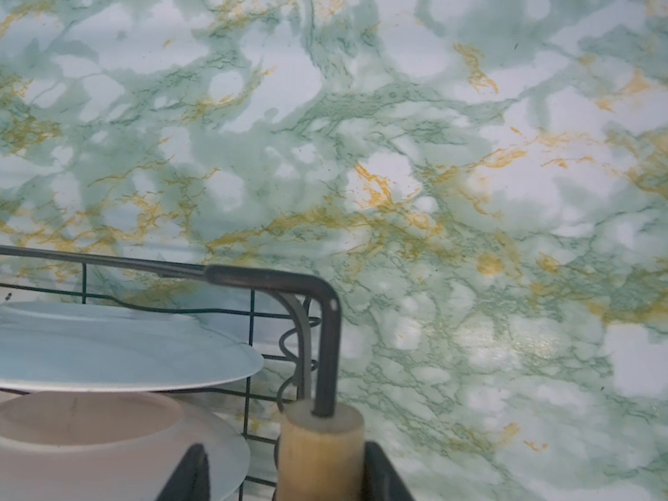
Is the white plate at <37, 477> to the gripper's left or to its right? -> left
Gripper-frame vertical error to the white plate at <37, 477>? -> 6.5 cm down
